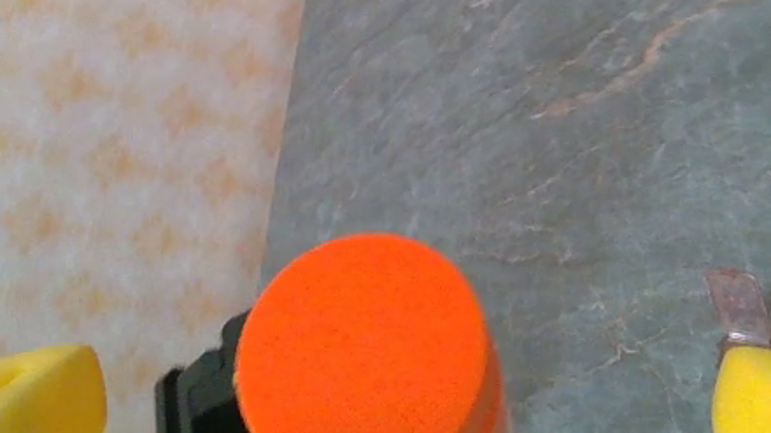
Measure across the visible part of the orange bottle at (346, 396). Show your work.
Real size ≈ 4.9 cm
Endpoints: (249, 430), (493, 346)
Size in pixels = sqrt((493 - 249)^2 + (430 - 346)^2) = 258 px
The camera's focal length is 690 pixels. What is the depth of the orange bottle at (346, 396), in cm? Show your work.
Distance = focal length * real size / size in pixels = 690 * 4.9 / 258 = 13.1 cm
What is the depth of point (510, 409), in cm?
45.1
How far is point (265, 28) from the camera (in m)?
0.84
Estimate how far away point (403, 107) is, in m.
0.61
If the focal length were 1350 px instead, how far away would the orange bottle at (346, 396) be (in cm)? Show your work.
Distance = focal length * real size / size in pixels = 1350 * 4.9 / 258 = 25.6 cm
